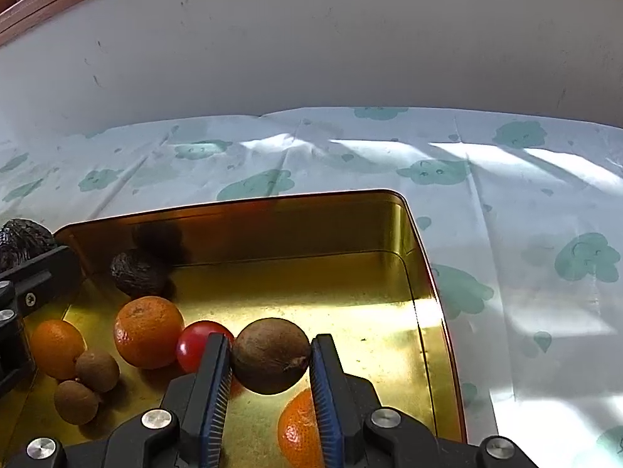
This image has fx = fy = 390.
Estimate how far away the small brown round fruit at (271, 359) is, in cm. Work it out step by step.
Physical size ≈ 2.3 cm
Opposite edges: (271, 318), (271, 394)
Size in the image = 394 - 318 = 76 px
Depth = focal length * physical size / size in the image = 390 * 2.3 / 76 = 11.8 cm
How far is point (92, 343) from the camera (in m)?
0.23
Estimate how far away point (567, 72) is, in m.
0.38
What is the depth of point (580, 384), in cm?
14.2
